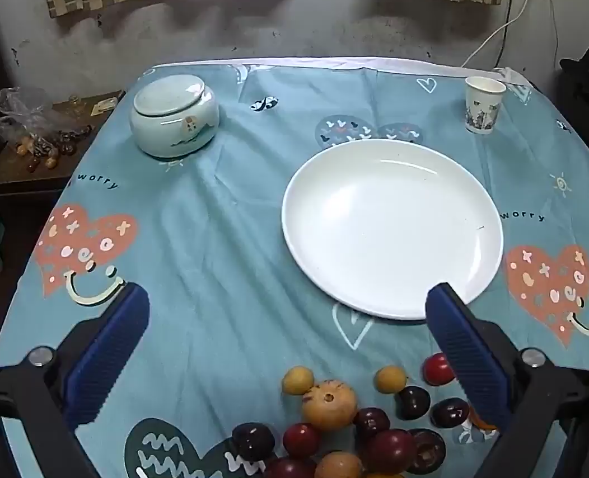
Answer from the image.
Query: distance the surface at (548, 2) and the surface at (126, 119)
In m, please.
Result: 1.407 m
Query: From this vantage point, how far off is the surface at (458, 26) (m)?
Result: 0.918 m
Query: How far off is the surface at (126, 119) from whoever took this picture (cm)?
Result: 51.0 cm
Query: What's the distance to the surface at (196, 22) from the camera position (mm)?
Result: 935 mm
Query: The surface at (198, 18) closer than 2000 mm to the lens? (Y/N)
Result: Y
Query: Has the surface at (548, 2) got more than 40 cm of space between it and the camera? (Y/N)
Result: Y
